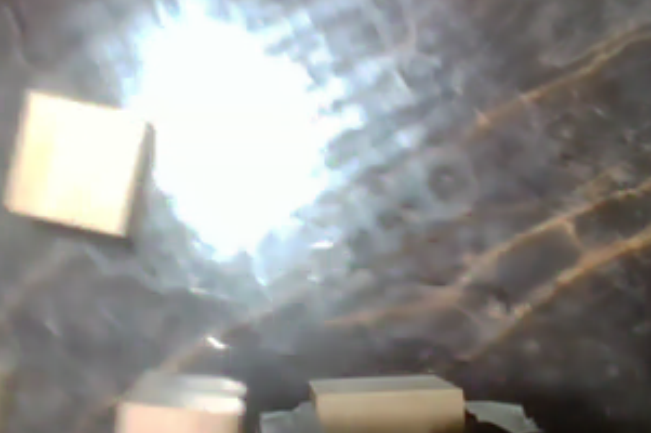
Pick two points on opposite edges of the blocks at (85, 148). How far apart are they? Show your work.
Physical span ≈ 3.2 cm
Edge pixels: (67, 230), (95, 104)
Apparent span = sqrt((95 - 67)^2 + (230 - 104)^2) = 129 px
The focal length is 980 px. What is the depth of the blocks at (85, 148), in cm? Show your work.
Distance from the camera = focal length * physical span / apparent span = 980 * 3.2 / 129 = 24.3 cm
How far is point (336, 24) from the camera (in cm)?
26.7
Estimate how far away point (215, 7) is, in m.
0.269
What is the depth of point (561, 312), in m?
0.261
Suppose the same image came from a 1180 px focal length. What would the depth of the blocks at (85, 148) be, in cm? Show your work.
Distance from the camera = focal length * physical span / apparent span = 1180 * 3.2 / 129 = 29.3 cm
